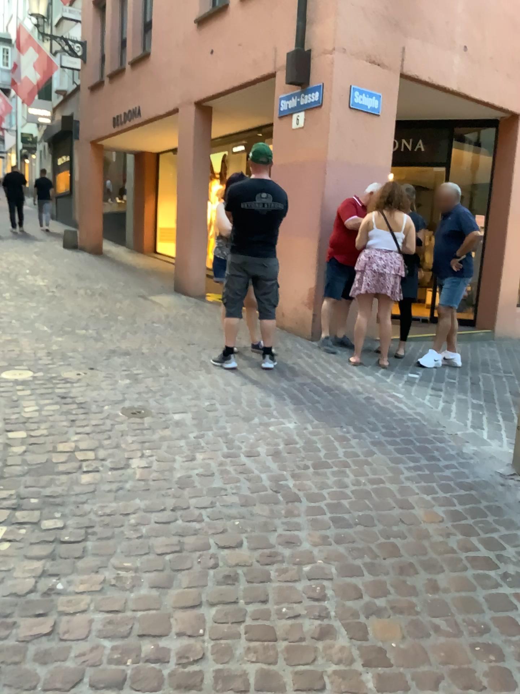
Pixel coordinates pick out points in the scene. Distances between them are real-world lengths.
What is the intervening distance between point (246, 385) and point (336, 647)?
2.68 m

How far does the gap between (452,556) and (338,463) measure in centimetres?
88

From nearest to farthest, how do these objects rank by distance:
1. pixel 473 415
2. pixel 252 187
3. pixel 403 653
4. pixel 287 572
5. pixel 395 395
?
pixel 403 653
pixel 287 572
pixel 473 415
pixel 395 395
pixel 252 187

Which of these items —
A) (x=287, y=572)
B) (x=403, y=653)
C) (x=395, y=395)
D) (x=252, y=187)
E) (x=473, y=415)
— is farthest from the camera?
(x=252, y=187)

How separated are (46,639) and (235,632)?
0.55 metres

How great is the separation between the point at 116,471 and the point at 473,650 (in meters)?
1.70

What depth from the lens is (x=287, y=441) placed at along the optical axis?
129 inches

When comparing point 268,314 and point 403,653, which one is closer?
point 403,653

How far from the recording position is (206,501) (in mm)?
2529

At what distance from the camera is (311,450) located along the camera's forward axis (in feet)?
10.4

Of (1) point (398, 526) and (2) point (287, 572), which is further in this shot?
(1) point (398, 526)

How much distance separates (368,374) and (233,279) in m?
1.35

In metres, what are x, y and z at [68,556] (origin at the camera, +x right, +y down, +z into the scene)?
(-0.68, 0.77, 2.08)

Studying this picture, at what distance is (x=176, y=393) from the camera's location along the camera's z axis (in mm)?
4016

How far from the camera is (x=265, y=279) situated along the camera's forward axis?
4.70 m

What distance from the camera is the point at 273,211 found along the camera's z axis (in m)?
4.49

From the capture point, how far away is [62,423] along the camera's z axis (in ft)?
10.9

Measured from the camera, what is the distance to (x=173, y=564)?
6.78 ft

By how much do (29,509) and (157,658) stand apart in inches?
39.6

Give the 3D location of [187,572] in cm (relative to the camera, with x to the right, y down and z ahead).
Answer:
(-25, 81, 203)

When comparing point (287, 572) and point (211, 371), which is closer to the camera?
point (287, 572)

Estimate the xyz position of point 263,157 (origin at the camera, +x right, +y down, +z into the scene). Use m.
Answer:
(0.03, -1.43, 4.56)

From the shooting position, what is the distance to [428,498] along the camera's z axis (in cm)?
265
